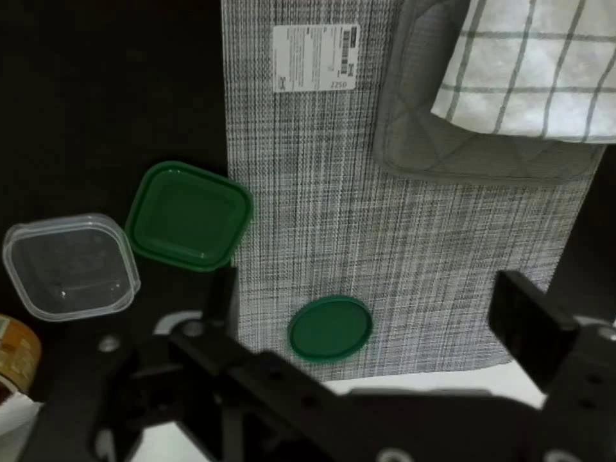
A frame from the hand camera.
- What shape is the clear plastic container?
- It is roughly square with rounded corners.
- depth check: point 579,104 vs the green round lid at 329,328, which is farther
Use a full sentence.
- Ranking point 579,104 and the green round lid at 329,328 by depth, the farther comes out as the green round lid at 329,328.
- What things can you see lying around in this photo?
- Two green lids, a clear plastic container, a woven mat, a grey quilted pad, a checkered cloth, a label and part of an orange-brown container
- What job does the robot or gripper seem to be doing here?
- It may be getting ready to pick up a lid for the clear container, though no grasp is happening yet.
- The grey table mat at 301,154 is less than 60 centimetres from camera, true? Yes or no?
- yes
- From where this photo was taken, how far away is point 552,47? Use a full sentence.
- The z-distance from the camera to point 552,47 is 33.5 centimetres.
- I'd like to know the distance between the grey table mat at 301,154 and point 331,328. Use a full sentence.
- Going straight from the grey table mat at 301,154 to point 331,328 covers 19.4 centimetres.
